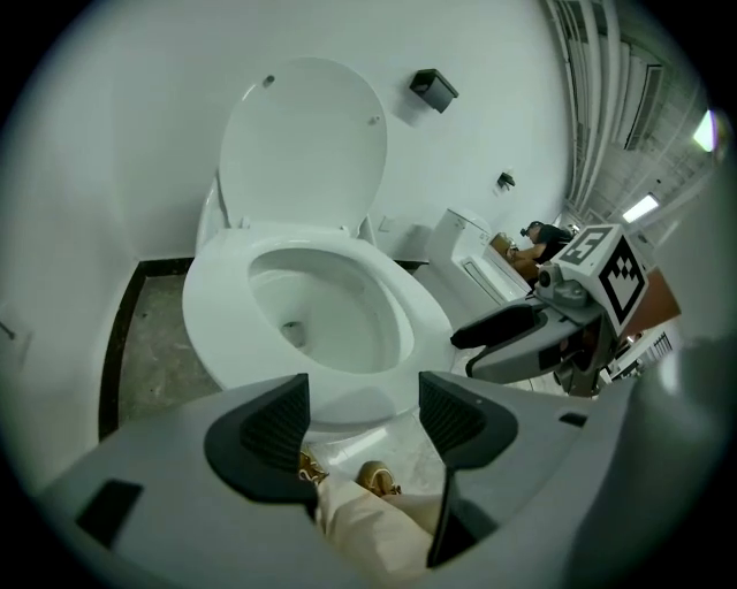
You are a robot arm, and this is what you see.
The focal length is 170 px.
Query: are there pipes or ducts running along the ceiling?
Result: Yes, pale pipes or ducts run along the ceiling at the upper right.
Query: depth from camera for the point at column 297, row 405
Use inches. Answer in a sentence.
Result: In camera coordinates, the point at column 297, row 405 has a depth of 2.8 in.
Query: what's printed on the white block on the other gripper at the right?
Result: It has black square marker patterns on white, like fiducial tags.
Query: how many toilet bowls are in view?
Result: There is one toilet bowl in view.
